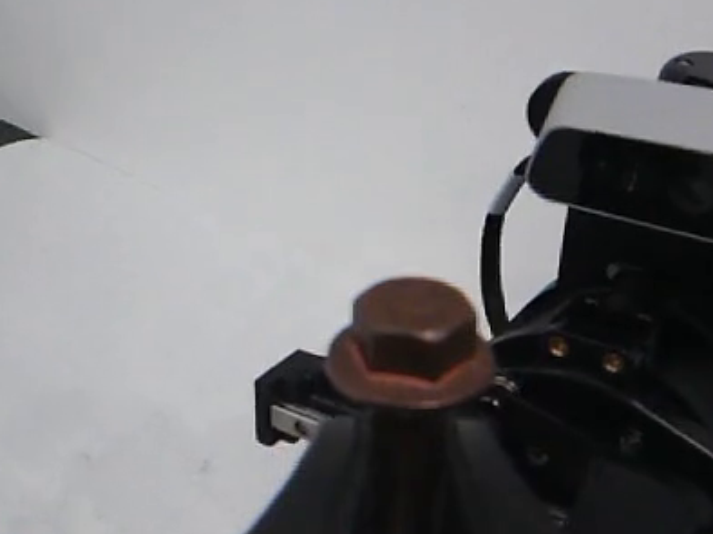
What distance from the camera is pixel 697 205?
186 mm

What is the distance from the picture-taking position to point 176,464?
1.724ft

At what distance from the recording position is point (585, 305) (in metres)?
0.22

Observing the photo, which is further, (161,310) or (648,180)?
(161,310)

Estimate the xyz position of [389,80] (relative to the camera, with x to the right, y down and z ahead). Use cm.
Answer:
(2.7, -15.2, 72.5)

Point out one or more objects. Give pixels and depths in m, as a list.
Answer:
- bolt [408, 348]: 0.098 m

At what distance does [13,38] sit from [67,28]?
61mm

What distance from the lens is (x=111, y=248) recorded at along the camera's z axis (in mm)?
727

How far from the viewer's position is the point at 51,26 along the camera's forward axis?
81.4 centimetres

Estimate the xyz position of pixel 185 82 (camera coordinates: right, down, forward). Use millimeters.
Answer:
(-150, -162, 791)

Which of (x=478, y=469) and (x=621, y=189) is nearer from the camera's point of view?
(x=478, y=469)

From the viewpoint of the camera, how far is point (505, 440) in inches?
7.85

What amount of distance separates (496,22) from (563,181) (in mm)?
505

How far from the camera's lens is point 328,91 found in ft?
2.46

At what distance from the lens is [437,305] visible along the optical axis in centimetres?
10.3

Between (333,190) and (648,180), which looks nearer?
(648,180)

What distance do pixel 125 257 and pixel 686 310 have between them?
567 millimetres

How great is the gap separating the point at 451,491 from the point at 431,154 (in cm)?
65.0
